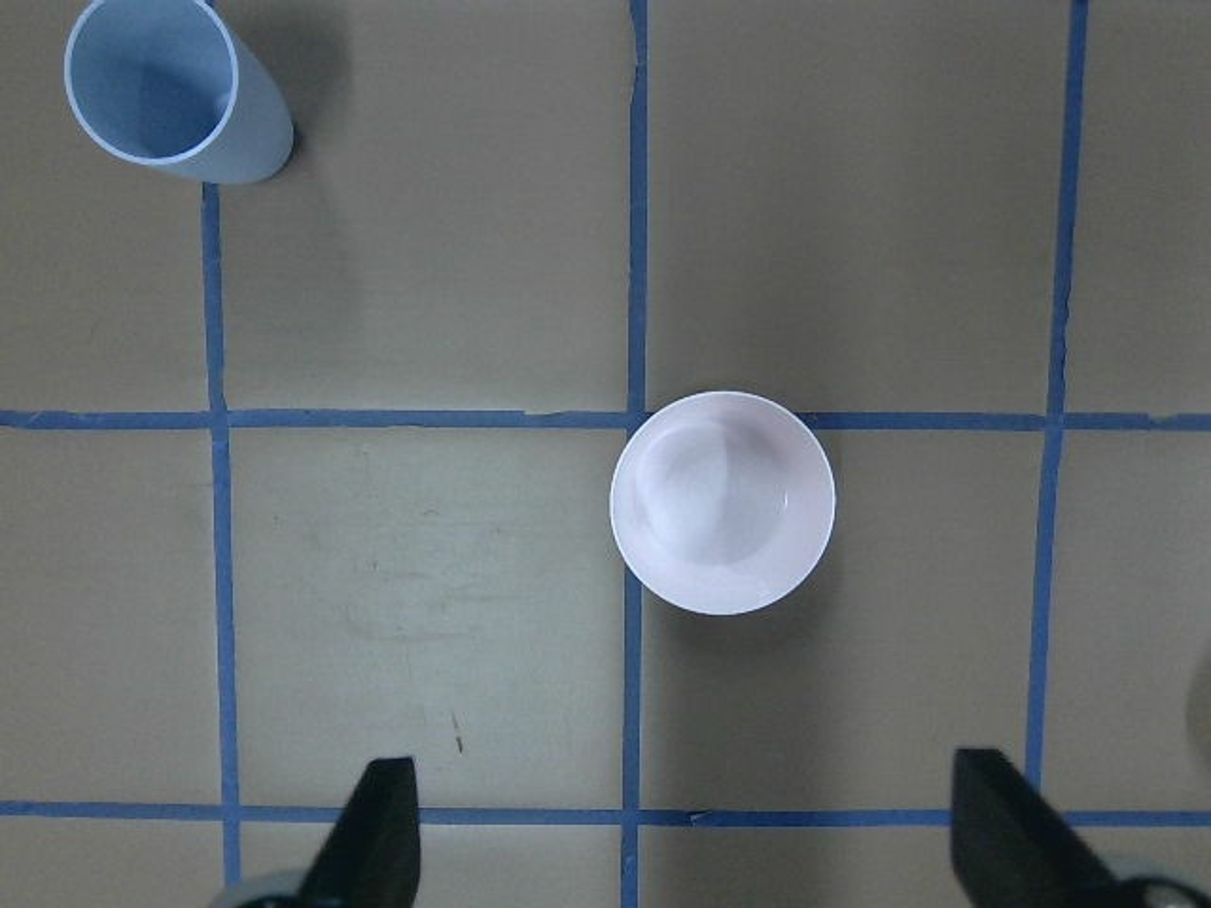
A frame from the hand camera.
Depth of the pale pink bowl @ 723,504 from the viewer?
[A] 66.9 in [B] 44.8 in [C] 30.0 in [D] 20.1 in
D
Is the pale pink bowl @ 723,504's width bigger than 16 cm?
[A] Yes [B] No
B
